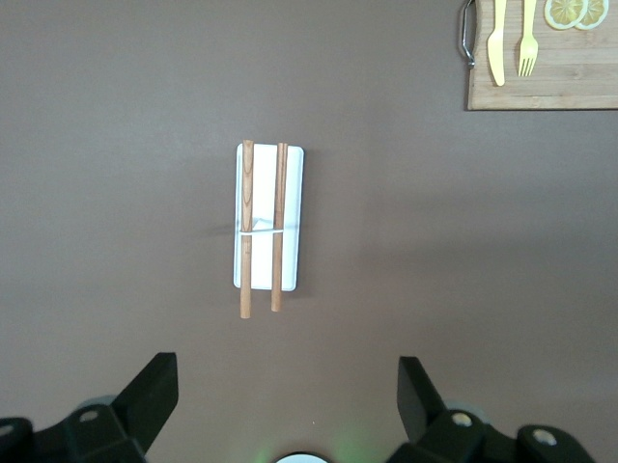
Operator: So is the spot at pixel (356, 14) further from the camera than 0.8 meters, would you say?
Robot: no
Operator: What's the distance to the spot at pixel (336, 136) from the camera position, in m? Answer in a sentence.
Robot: The spot at pixel (336, 136) appears at a camera distance of 0.594 meters.
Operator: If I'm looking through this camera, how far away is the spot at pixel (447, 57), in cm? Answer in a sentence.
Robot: From the lens, the spot at pixel (447, 57) is about 57.4 centimeters away.
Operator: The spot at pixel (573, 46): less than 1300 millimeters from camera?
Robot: yes
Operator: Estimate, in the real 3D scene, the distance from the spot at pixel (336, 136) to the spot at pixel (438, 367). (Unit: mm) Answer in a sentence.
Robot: Taking depth into account, the spot at pixel (336, 136) and the spot at pixel (438, 367) are 444 millimeters apart.
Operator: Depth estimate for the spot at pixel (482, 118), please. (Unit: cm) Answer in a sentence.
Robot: The spot at pixel (482, 118) lies at roughly 59.2 centimeters from the camera.
